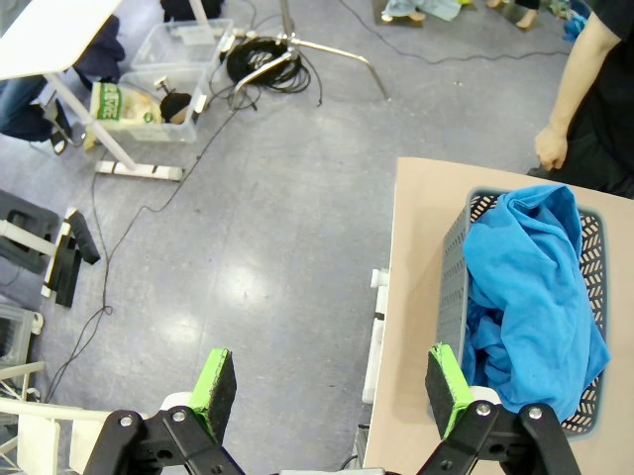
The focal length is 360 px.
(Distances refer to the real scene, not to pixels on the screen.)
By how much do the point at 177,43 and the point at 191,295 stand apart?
149.6cm

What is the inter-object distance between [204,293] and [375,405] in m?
1.076

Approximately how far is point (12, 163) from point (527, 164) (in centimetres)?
299.7

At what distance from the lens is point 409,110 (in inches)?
62.27

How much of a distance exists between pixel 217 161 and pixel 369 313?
3.041ft

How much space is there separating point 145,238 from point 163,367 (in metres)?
0.563

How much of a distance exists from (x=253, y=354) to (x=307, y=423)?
333 millimetres

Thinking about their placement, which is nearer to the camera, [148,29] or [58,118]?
[58,118]

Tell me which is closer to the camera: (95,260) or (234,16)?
(95,260)

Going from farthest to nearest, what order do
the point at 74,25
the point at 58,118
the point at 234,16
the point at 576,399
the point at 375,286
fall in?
the point at 234,16 → the point at 58,118 → the point at 375,286 → the point at 74,25 → the point at 576,399

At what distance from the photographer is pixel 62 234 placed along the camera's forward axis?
1.457m

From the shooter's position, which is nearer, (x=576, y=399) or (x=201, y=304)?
(x=576, y=399)

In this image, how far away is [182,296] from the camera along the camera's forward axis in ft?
4.545

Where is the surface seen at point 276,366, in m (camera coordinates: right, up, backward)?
(-0.153, -0.473, -1.293)

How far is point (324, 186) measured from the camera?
1483 mm

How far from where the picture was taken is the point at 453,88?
5.303 ft

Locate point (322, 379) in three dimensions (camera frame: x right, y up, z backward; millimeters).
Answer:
(18, -515, -1270)

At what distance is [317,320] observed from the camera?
1.333 meters

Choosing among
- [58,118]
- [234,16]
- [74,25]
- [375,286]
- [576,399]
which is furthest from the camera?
[234,16]

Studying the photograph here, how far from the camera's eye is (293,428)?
122.3 centimetres

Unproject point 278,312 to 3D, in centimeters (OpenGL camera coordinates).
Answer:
(-14.8, -27.2, -134.8)

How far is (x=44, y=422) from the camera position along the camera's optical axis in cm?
85.9

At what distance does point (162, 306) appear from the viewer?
54.26 inches
